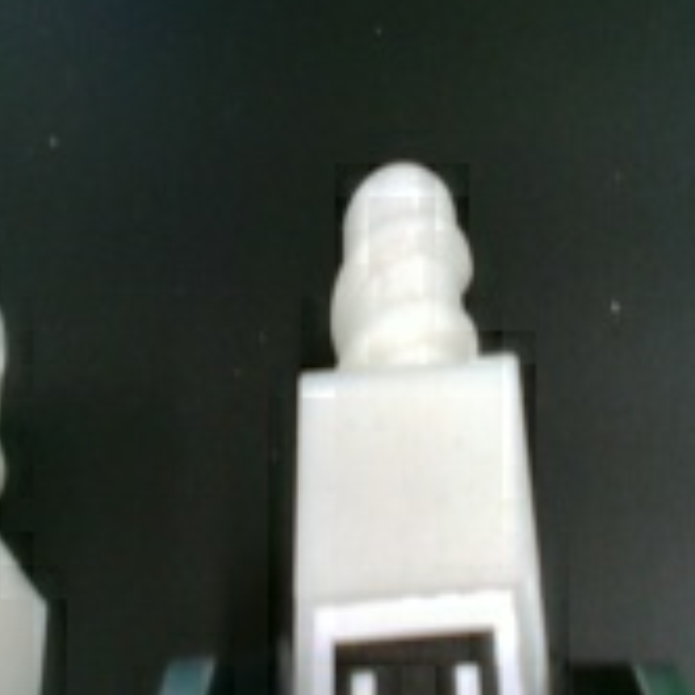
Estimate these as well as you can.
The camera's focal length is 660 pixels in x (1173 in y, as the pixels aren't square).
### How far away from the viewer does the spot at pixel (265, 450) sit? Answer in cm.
11.9 centimeters.

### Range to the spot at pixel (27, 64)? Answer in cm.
It's roughly 14.9 centimeters from the lens.

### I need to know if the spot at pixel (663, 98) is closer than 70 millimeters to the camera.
no

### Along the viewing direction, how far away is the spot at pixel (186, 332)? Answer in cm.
The depth is 12.7 centimeters.

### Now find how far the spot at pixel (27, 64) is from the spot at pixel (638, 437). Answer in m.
Around 0.134 meters, point to point.

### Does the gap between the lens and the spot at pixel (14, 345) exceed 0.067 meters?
yes

